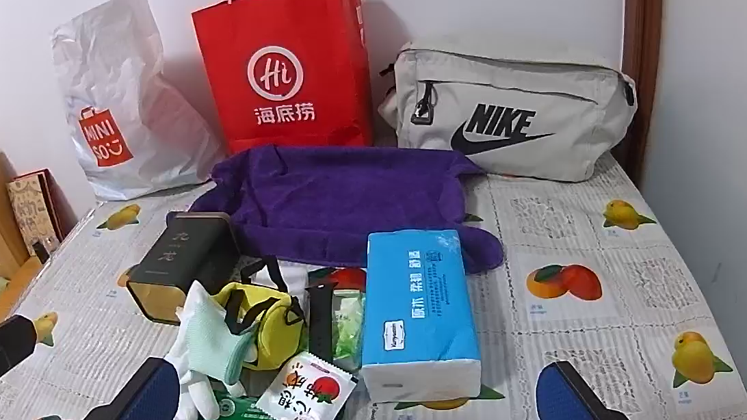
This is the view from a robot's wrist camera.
(1) Which way must the purple cloth at (x=294, y=204) move to reach the tissue pack, left or right?
Solution: right
(2) Direction in the image for moving the tissue pack to the purple cloth at (x=294, y=204)? Answer up or down.
Solution: up
(3) Depth relative to the camera, the drawstring bag at (x=279, y=315) vs the purple cloth at (x=294, y=204): closer or farther?
Solution: closer
(4) Using the wrist camera's axes, express the position of the drawstring bag at (x=279, y=315) relative to the tissue pack at (x=419, y=349) as left/right, up/down and forward/back distances. Report lengths in mm.
Solution: left 109, then up 17, then forward 46
(5) With the gripper camera view in mind, would the tissue pack be wider than 63 mm?
Solution: Yep
